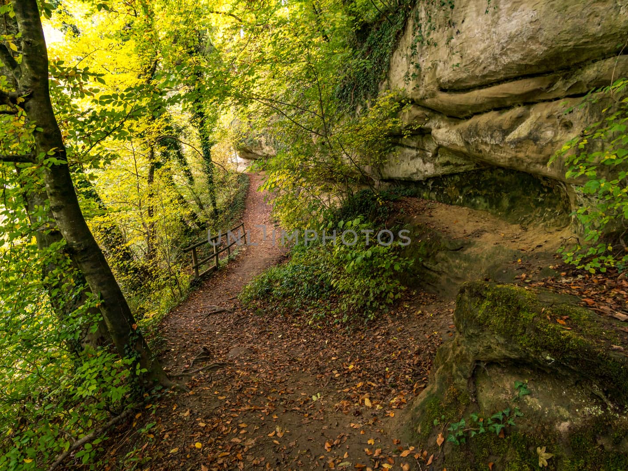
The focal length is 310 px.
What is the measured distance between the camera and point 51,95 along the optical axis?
484 cm

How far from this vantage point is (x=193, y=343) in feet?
21.2

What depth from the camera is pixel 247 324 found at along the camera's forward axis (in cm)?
790

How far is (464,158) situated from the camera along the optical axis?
6.93 metres

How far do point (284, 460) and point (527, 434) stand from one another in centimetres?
248

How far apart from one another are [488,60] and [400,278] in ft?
14.2

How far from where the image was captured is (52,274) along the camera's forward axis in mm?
4053

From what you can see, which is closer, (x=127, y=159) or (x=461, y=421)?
(x=461, y=421)

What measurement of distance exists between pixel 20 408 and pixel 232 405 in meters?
2.45

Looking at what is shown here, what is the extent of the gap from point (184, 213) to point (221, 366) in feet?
24.3

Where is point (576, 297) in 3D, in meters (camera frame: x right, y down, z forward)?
(2.56, 0.61, 3.07)

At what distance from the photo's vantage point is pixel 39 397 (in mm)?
3669

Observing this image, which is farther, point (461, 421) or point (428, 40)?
point (428, 40)

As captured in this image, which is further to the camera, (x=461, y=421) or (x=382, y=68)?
(x=382, y=68)

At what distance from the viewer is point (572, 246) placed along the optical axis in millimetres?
4596

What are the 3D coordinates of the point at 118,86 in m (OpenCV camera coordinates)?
(-5.95, -4.53, 9.22)

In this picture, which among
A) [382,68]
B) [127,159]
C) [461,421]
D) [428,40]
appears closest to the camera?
[461,421]

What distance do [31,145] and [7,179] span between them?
2.42 feet

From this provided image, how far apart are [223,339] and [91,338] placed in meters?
2.65

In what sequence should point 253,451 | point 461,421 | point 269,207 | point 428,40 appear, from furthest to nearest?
point 269,207, point 428,40, point 253,451, point 461,421

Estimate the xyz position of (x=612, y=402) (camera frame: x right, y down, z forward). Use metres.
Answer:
(2.05, 1.15, 2.16)

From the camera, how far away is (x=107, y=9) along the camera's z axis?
4.30 m

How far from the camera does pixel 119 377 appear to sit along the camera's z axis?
3.90 metres
